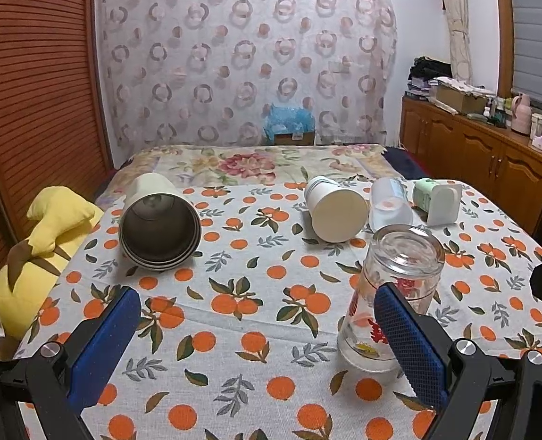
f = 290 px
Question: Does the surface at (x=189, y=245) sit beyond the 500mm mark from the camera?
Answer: nope

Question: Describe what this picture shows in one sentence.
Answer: A gripper with two blue-padded fingers reaches over a table with a fruit-patterned cloth, where several cups and containers lie or stand in a room with a patterned curtain and a wooden cabinet.

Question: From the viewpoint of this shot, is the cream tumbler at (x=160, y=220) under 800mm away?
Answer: yep

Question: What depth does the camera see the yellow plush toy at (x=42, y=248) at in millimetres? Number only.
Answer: 425

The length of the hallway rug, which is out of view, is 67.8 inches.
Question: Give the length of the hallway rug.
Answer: The hallway rug is 67.8 inches long.

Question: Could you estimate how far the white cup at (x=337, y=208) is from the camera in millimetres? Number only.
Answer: 332

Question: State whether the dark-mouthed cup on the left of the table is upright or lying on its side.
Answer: Lying on its side

